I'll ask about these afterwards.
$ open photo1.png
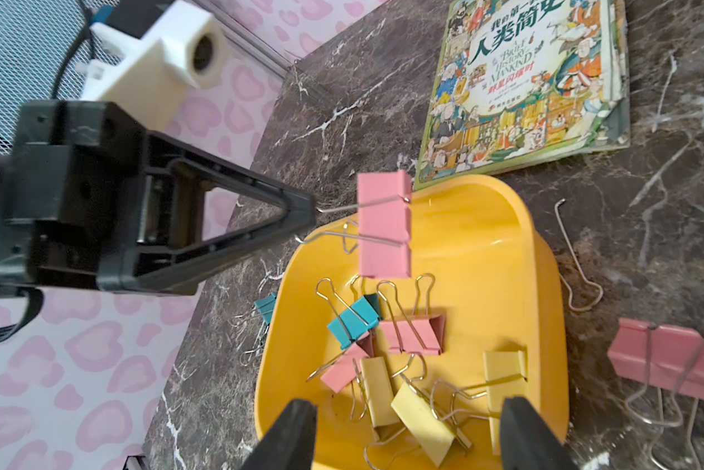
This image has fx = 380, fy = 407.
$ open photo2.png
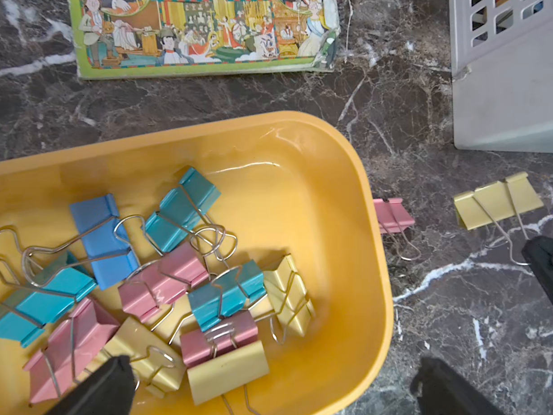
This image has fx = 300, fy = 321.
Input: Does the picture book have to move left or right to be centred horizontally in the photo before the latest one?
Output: left
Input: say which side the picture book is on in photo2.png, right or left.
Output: left
